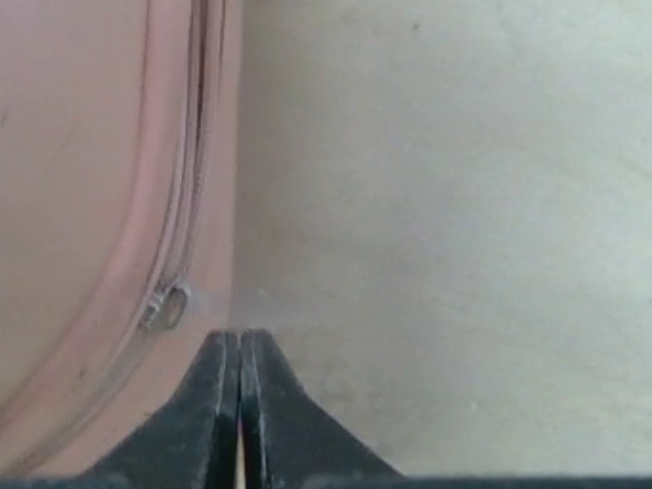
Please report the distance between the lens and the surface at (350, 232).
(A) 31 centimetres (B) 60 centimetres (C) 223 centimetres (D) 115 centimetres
A

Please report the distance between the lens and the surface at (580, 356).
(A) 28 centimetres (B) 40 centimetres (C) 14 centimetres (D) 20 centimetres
A

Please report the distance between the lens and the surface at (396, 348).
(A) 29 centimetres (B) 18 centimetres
A

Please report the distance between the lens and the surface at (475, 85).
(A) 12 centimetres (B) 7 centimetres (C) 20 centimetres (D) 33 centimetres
D

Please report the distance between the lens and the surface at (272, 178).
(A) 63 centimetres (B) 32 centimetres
B

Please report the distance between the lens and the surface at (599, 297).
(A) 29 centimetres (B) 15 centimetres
A

